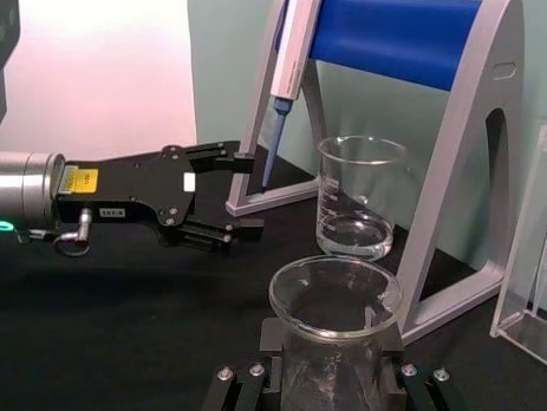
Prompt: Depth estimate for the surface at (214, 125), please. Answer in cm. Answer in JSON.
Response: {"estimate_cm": 101.6}

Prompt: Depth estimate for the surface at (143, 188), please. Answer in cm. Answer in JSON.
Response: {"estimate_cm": 35.2}

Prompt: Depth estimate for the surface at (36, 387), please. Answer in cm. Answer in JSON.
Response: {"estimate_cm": 34.8}

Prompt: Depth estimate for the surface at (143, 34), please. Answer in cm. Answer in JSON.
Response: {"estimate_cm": 97.2}

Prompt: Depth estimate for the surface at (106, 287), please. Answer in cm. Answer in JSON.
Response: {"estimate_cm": 45.4}

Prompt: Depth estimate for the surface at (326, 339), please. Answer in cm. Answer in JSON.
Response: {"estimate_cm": 14.6}

